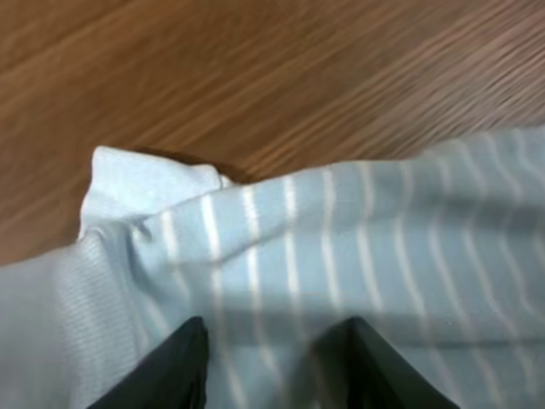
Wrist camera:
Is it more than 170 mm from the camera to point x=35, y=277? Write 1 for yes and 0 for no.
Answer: 0
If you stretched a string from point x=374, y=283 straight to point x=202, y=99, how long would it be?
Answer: 75 mm
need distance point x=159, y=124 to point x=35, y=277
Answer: 54 mm
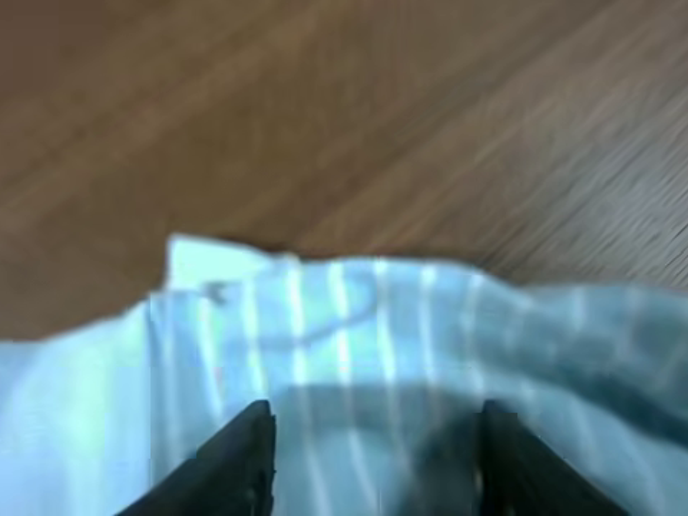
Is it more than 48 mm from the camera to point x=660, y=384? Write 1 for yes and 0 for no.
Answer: 1
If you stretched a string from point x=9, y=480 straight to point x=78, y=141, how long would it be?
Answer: 91 mm
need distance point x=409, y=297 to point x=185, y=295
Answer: 57 mm
